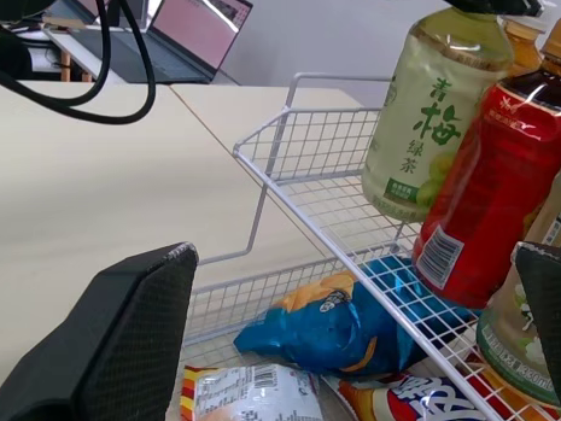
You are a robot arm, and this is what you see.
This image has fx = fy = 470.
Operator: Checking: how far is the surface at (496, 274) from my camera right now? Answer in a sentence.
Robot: In camera coordinates, the surface at (496, 274) has a depth of 23.5 cm.
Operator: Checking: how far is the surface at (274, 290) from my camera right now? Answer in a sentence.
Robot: In camera coordinates, the surface at (274, 290) has a depth of 43.6 cm.
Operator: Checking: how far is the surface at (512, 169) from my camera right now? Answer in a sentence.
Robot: In camera coordinates, the surface at (512, 169) has a depth of 20.9 cm.
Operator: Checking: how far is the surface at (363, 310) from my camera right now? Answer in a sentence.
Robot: In camera coordinates, the surface at (363, 310) has a depth of 29.8 cm.
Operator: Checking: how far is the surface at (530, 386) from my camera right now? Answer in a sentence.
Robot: In camera coordinates, the surface at (530, 386) has a depth of 19.8 cm.
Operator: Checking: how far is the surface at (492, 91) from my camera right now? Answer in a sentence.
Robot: In camera coordinates, the surface at (492, 91) has a depth of 21.5 cm.
